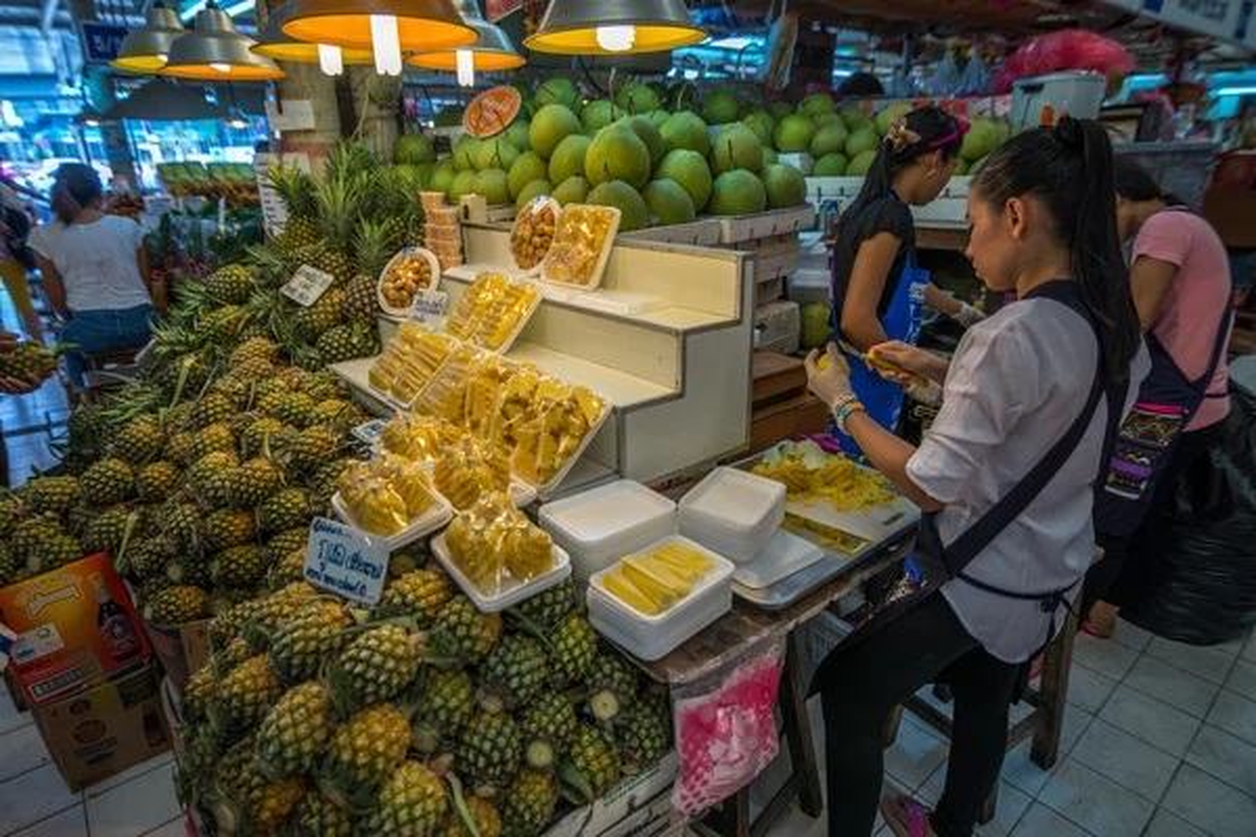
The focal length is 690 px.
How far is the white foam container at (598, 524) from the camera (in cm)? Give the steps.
Endpoints: (571, 564), (676, 505)
True size ≈ 33.7 cm
Size in the image = √((676 - 571)² + (564 - 505)²) = 120 px
Depth = focal length × true size / size in the image = 690 × 33.7 / 120 = 193.8 cm
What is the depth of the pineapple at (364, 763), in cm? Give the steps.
Endpoints: (397, 707), (332, 799)
True size ≈ 23.2 cm
Size in the image = √((397 - 332)² + (799 - 707)²) = 113 px
Depth = focal length × true size / size in the image = 690 × 23.2 / 113 = 141.7 cm
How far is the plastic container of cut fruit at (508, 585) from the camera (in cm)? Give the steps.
Endpoints: (432, 553), (572, 566)
True size ≈ 33.7 cm
Size in the image = √((572 - 432)² + (566 - 553)²) = 141 px
Depth = focal length × true size / size in the image = 690 × 33.7 / 141 = 164.9 cm
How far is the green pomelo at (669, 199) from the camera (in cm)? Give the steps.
Endpoints: (645, 202), (694, 202)
True size ≈ 20.9 cm
Size in the image = 694 - 645 = 49 px
Depth = focal length × true size / size in the image = 690 × 20.9 / 49 = 294.3 cm
